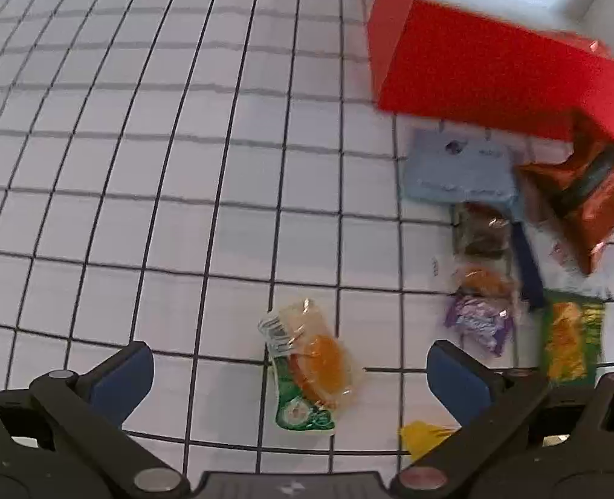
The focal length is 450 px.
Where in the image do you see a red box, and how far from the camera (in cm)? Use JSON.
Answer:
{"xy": [506, 72], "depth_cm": 26.0}

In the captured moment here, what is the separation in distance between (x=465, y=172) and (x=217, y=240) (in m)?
0.166

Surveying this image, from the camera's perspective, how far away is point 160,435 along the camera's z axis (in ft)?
0.714

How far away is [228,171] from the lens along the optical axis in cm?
28.4

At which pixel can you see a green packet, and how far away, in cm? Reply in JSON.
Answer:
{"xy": [567, 337], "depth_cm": 24.1}

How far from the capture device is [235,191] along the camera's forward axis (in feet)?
0.915

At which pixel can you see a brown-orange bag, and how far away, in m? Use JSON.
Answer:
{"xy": [583, 193], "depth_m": 0.251}

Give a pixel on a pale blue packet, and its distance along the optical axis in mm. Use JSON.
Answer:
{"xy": [458, 171], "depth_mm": 285}

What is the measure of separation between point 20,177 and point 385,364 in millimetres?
269

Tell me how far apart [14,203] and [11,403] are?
23.7cm

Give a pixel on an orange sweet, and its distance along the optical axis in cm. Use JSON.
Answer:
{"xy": [310, 370], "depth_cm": 20.7}

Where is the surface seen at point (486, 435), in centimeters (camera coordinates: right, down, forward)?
(3.2, 3.3, 7.1)

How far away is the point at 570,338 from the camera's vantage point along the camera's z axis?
0.241 metres

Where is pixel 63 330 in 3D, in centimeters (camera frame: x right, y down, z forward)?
(-14.0, 4.8, 23.2)

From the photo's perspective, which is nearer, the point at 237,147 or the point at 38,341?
the point at 38,341

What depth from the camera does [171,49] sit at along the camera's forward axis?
0.322m

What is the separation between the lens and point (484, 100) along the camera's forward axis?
0.958ft

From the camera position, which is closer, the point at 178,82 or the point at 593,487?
the point at 593,487

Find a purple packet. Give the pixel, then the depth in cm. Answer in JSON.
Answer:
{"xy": [477, 322], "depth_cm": 25.2}

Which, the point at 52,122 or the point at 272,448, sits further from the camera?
the point at 52,122

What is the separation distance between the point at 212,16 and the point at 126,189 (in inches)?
6.97

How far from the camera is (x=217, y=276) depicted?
257mm

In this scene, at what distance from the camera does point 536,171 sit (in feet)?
0.886
